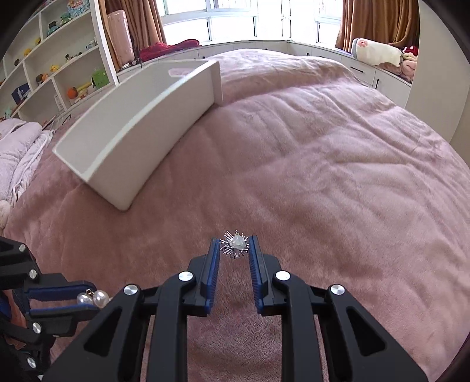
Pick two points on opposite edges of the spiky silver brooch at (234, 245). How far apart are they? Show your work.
Physical size: about 1.8 cm
Edge pixels: (234, 234), (235, 258)
Apparent size = sqrt((235 - 234)^2 + (258 - 234)^2) = 24 px
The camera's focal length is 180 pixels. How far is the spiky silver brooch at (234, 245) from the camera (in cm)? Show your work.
Depth = focal length * physical size / apparent size = 180 * 1.8 / 24 = 13.5 cm
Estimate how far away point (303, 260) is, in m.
0.169
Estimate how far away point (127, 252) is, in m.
0.185
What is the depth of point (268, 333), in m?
0.132
